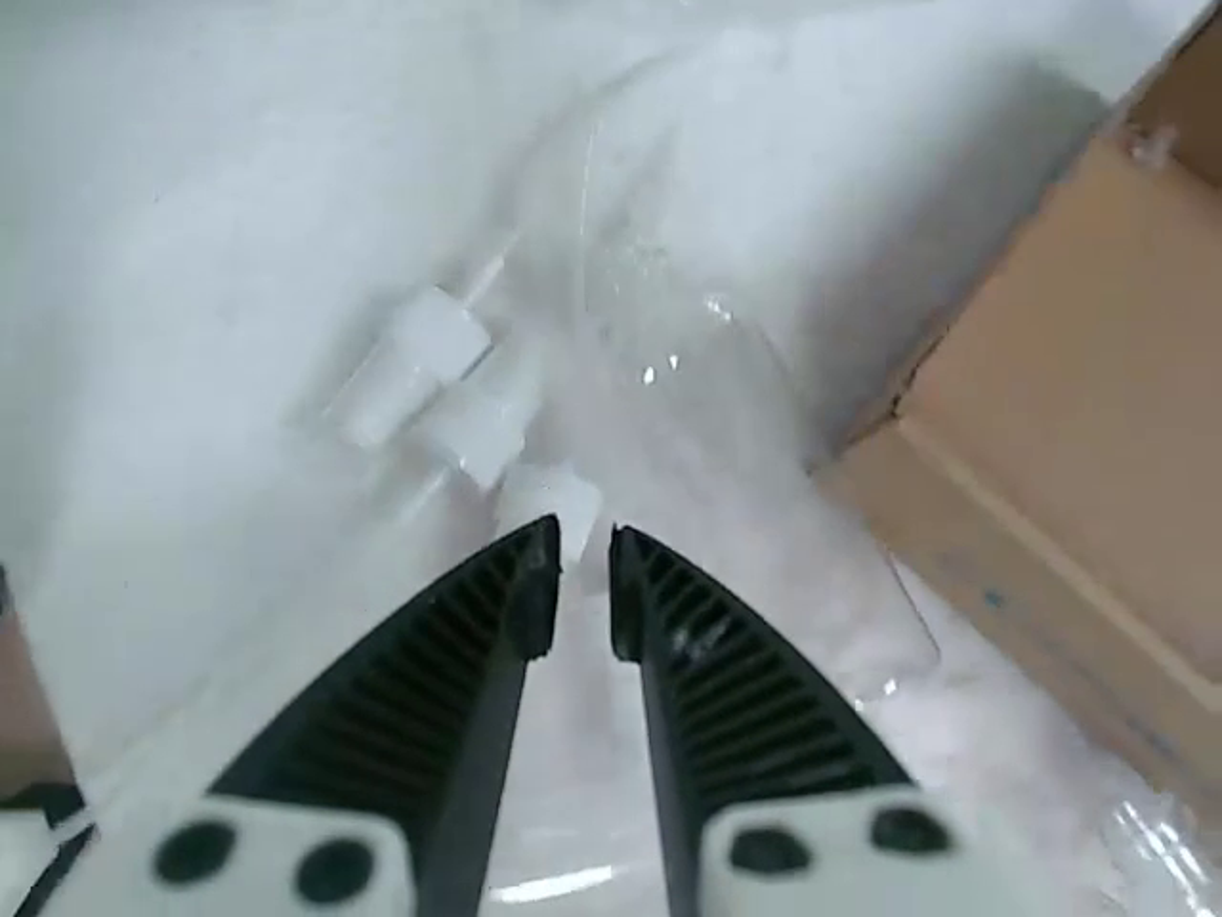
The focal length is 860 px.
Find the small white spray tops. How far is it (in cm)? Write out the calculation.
Pixel: (411, 365)
Edges: (338, 425), (468, 309)
Size in pixels = √((468 - 338)² + (425 - 309)²) = 174 px
True size ≈ 4.7 cm
Depth = focal length · true size / size in pixels = 860 · 4.7 / 174 = 23.2 cm
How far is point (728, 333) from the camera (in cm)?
24.5
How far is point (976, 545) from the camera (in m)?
0.189
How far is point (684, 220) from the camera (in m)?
0.256
